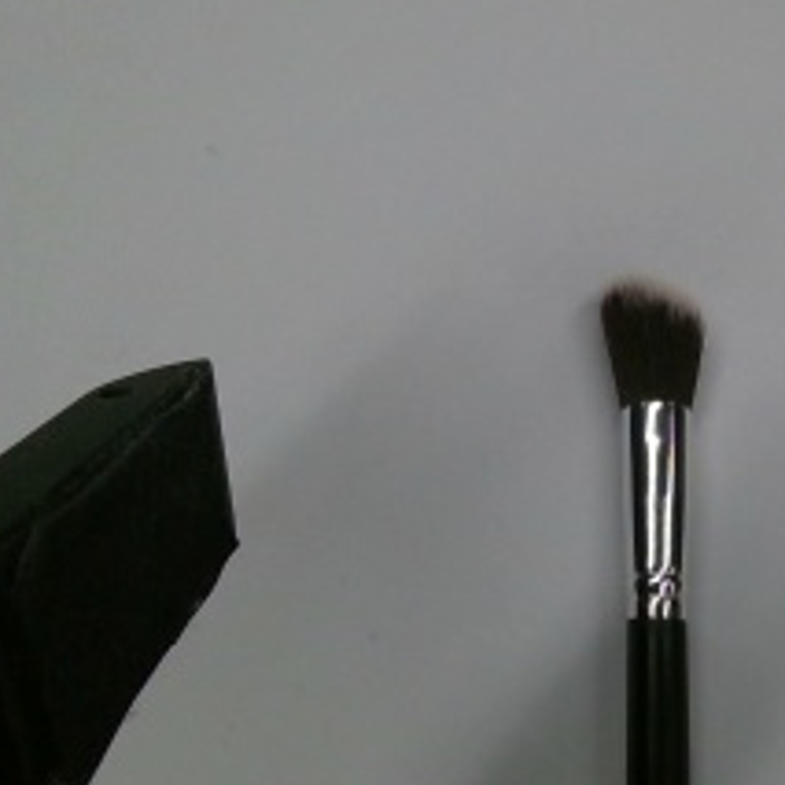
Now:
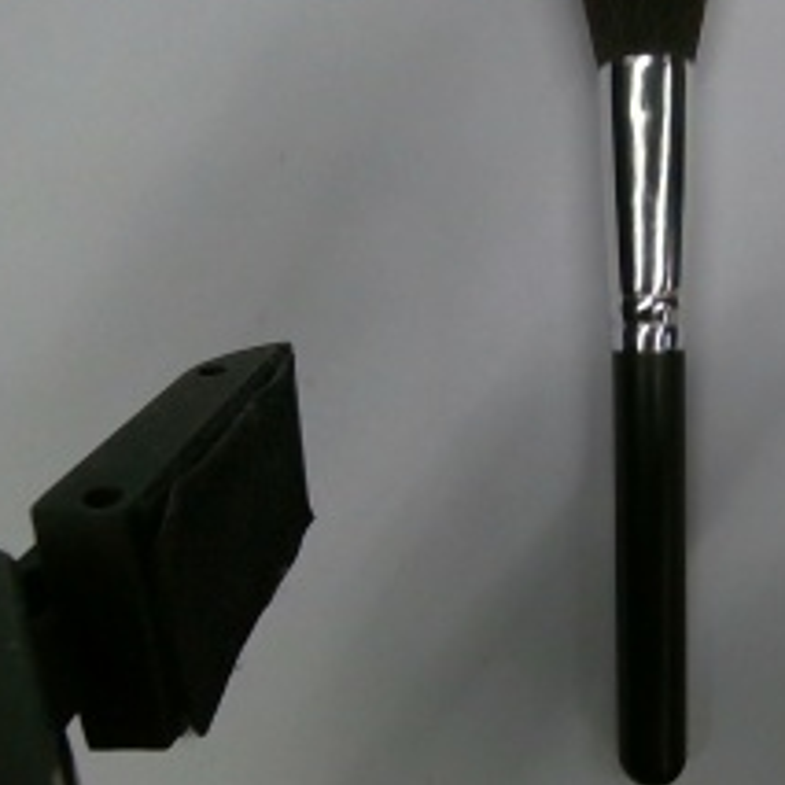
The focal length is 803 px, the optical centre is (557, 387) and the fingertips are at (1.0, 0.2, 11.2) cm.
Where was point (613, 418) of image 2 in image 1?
[626, 676]
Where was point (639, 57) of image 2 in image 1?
[652, 402]
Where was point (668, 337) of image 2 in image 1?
[673, 608]
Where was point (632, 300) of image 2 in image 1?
[644, 577]
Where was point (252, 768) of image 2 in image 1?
out of view
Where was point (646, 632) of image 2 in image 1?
out of view
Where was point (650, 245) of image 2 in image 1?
[660, 533]
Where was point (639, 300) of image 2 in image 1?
[650, 576]
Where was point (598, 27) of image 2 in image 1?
[622, 382]
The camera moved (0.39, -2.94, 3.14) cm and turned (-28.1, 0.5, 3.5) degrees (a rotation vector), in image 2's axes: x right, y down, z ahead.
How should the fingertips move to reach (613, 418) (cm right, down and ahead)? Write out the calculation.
Match in image 1: (626, 676)
Lens distortion: small
Without the rotation = (626, 676) rotated by (28.1, -0.5, -3.5) degrees = (620, 266)
Shift in y = 266 − 418 = -152 px
Pixels from centre = 266 − 387 = -121 px
Depth = (focal length × move down − pixels from centre × move ahead) ÷ shift = (803 × (-2.94) − (-121) × 3.14) ÷ (-152) = (-2360.82 − (-379.94)) ÷ (-152) = -1980.88 ÷ (-152) = 13.0 cm
Right of the camera = (x − centre x) × depth ÷ focal length = (613 − 557) × 13.0 ÷ 803 = 0.9 cm
Down from the camera = (y − centre y) × depth ÷ focal length = (418 − 387) × 13.0 ÷ 803 = 0.5 cm
From the fingertips = (right, down, depth) − fingertips = (0.9, 0.5, 13.0) − (1.0, 0.2, 11.2) = (-0.1, 0.3, 1.8) cm
Between the fingers? no
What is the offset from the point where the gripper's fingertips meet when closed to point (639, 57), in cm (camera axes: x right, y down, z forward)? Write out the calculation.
Match in image 1: (652, 402)
Lens distortion: small
Without the rotation = (652, 402) rotated by (28.1, -0.5, -3.5) degrees = (644, -29)
Shift in y = -29 − 57 = -86 px
Pixels from centre = -29 − 387 = -416 px
Depth = (focal length × move down − pixels from centre × move ahead) ÷ shift = (803 × (-2.94) − (-416) × 3.14) ÷ (-86) = (-2360.82 − (-1306.24)) ÷ (-86) = -1054.58 ÷ (-86) = 12.3 cm
Right of the camera = (x − centre x) × depth ÷ focal length = (639 − 557) × 12.3 ÷ 803 = 1.3 cm
Down from the camera = (y − centre y) × depth ÷ focal length = (57 − 387) × 12.3 ÷ 803 = -5.1 cm
From the fingertips = (right, down, depth) − fingertips = (1.3, -5.1, 12.3) − (1.0, 0.2, 11.2) = (0.3, -5.3, 1.1) cm
Between the fingers? no
